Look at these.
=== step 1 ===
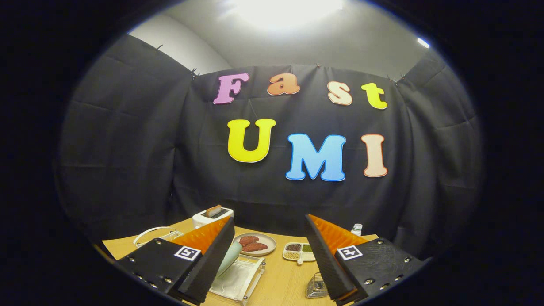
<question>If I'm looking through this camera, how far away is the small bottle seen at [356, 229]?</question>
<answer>approx. 40.7 cm</answer>
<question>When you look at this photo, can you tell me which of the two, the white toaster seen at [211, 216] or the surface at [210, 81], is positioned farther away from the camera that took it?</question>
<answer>the surface at [210, 81]</answer>
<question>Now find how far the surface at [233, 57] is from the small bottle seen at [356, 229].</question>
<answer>approx. 250.5 cm</answer>
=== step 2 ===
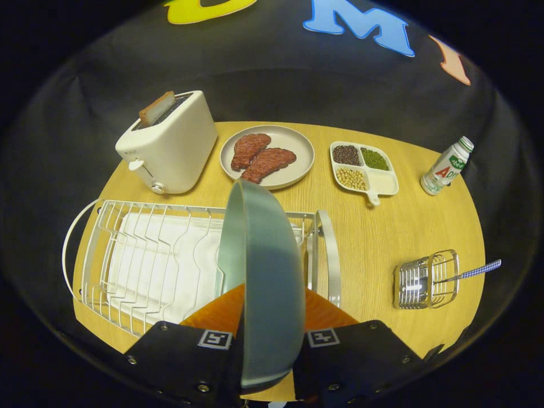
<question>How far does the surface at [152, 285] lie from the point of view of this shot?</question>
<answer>approx. 24.7 cm</answer>
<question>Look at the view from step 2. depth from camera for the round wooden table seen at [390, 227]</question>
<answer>approx. 30.5 cm</answer>
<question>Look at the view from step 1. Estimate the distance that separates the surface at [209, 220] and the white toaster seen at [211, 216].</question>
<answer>approx. 6.0 cm</answer>
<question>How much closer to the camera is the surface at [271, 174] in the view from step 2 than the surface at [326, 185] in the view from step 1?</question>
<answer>39.8 cm</answer>
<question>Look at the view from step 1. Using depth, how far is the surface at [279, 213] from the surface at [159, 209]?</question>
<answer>approx. 85.3 cm</answer>
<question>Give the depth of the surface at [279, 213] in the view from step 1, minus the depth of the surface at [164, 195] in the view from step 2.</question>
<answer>41.7 cm</answer>
